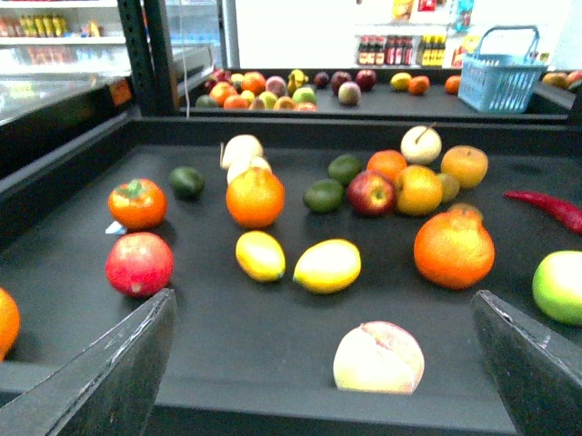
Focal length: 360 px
Input: How far off is the point at column 244, row 267 from whoever took this picture in metres?
Output: Approx. 0.509 m.
Input: How far off is the point at column 19, row 252 from whoever took this picture in metres?
Output: Approx. 0.577 m.
Input: How far off is the shelf at pixel column 227, row 354 from whoever took this picture in metres?
Output: Approx. 0.402 m.
Input: How far off is the point at column 176, row 110 from whoever took this picture in metres?
Output: Approx. 1.103 m.
Input: How far off is the point at column 16, row 402 from whoever took this picture in metres?
Output: Approx. 0.061 m.
